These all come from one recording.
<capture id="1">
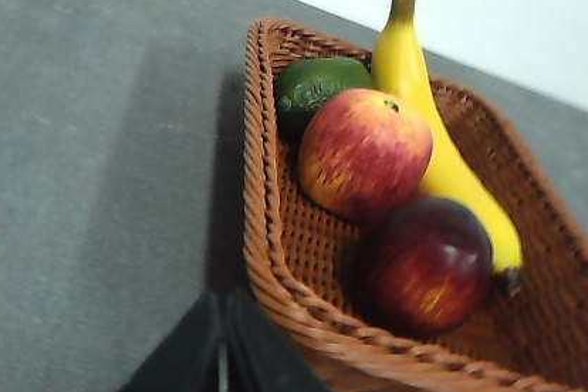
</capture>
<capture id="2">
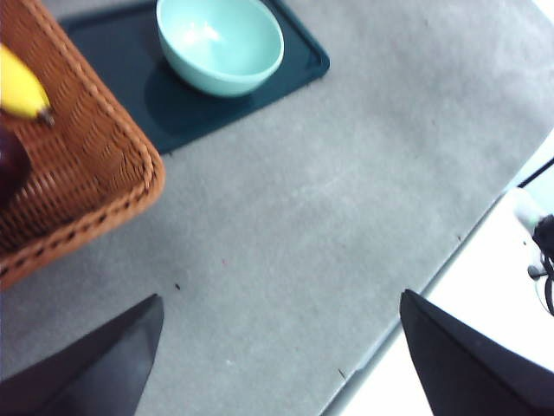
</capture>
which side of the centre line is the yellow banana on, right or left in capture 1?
right
